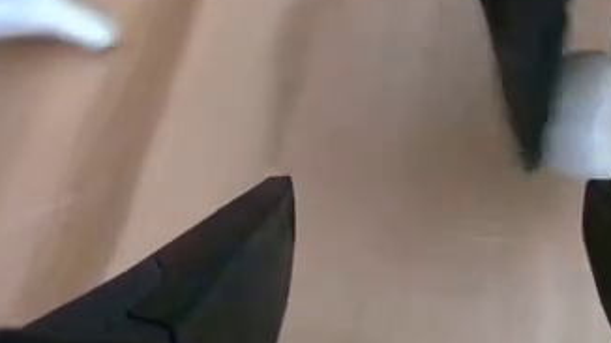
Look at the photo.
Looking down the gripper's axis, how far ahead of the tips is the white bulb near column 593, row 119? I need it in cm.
5.7 cm
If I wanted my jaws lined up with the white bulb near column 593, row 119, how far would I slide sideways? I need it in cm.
4.6 cm to the right
